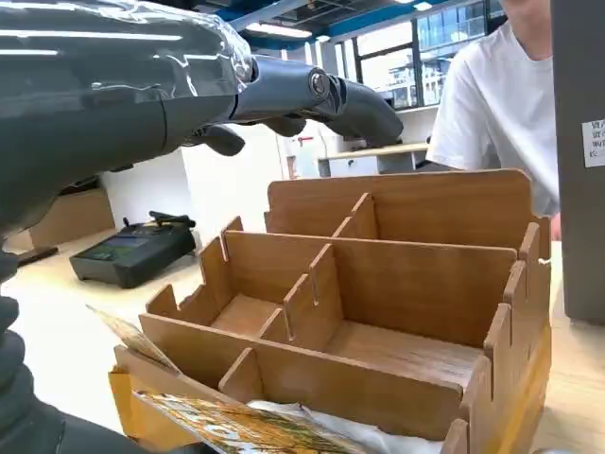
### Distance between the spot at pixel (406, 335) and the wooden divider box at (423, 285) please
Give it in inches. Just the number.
1.5

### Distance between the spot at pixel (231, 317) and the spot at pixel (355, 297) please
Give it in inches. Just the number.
4.2

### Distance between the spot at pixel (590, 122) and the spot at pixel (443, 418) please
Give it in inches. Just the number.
8.4

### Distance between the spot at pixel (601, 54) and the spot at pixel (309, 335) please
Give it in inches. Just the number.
9.3

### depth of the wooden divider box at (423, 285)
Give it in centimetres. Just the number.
23.5

